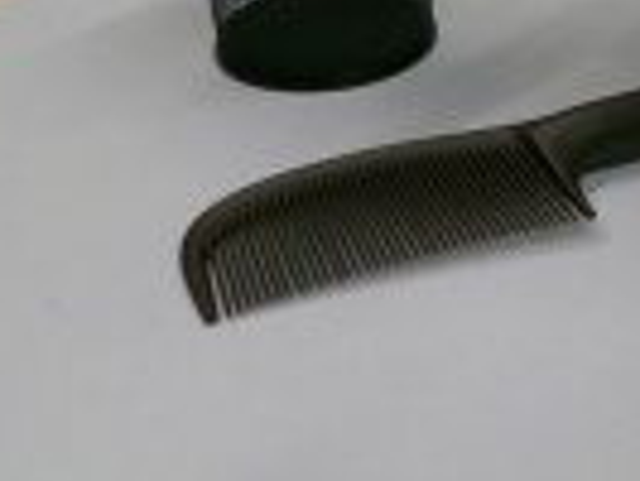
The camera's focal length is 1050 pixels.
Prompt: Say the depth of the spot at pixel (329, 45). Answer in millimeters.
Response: Its depth is about 354 mm.

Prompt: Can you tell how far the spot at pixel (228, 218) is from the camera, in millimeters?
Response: That's 289 mm.

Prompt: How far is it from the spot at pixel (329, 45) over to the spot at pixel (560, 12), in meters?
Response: Approximately 0.102 m.

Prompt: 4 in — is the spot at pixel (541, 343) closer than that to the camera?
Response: no

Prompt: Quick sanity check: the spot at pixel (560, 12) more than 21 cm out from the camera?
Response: yes

